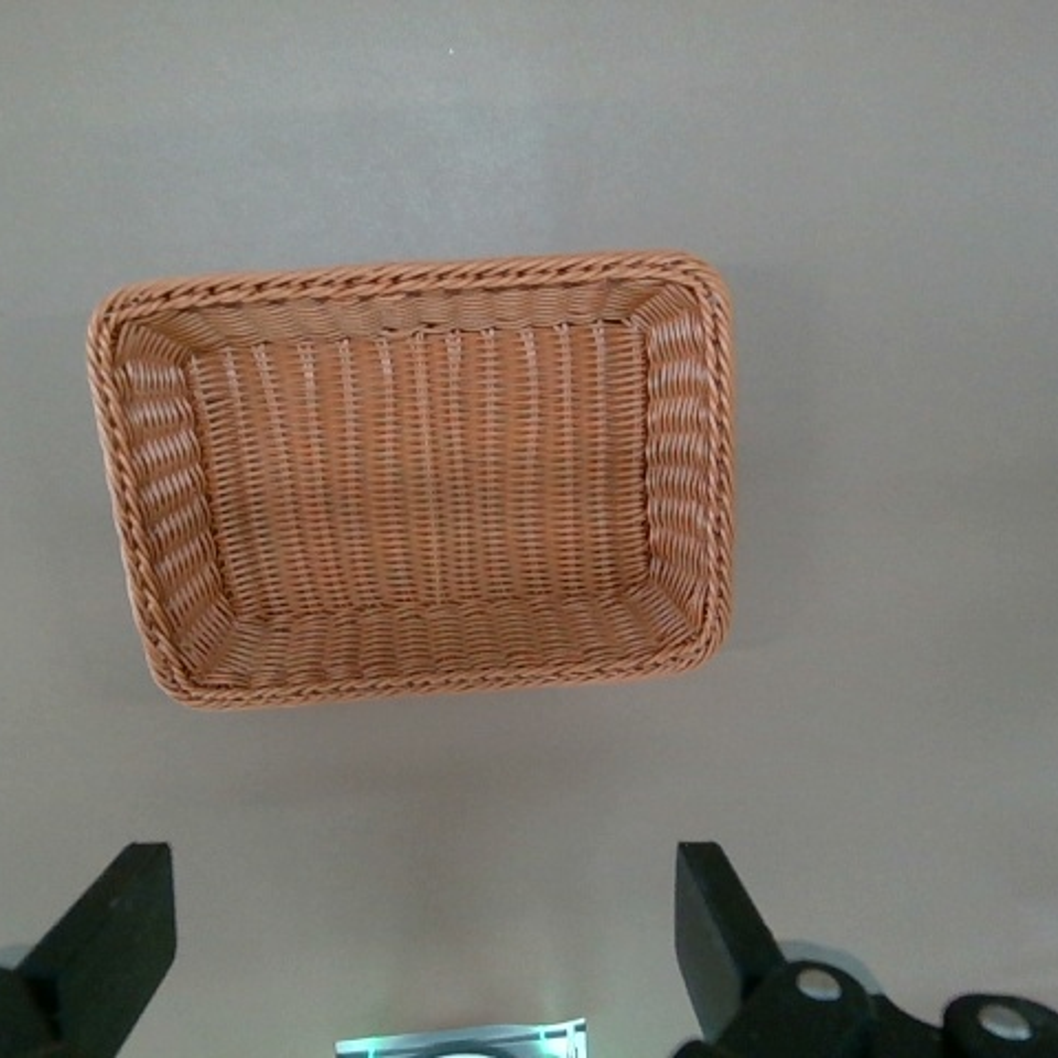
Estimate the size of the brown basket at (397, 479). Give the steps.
True size ≈ 34.2 cm
Opposite edges: (113, 498), (731, 459)
Size in pixels = √((731 − 113)² + (498 − 459)²) = 619 px
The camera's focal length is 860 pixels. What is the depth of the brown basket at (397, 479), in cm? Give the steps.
Depth = focal length × true size / size in pixels = 860 × 34.2 / 619 = 47.5 cm
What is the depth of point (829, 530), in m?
0.561
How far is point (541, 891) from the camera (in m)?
0.619
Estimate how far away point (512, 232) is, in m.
0.501
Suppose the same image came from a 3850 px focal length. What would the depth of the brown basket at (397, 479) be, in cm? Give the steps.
Depth = focal length × true size / size in pixels = 3850 × 34.2 / 619 = 212.7 cm
